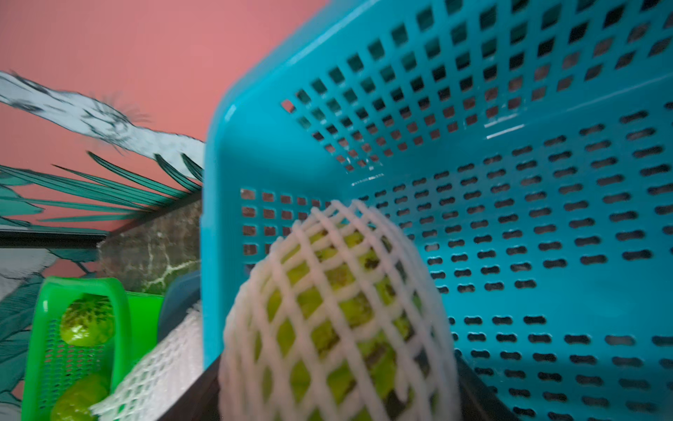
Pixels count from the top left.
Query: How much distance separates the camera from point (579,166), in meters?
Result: I'd estimate 0.127 meters.
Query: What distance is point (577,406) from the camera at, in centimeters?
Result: Roughly 11.8 centimeters from the viewpoint.
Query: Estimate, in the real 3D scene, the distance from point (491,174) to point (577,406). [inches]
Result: Looks like 4.7 inches.
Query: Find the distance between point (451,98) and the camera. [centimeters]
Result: 13.0 centimeters.
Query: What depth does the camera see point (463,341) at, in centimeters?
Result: Around 14.7 centimeters.
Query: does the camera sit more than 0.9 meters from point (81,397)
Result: no
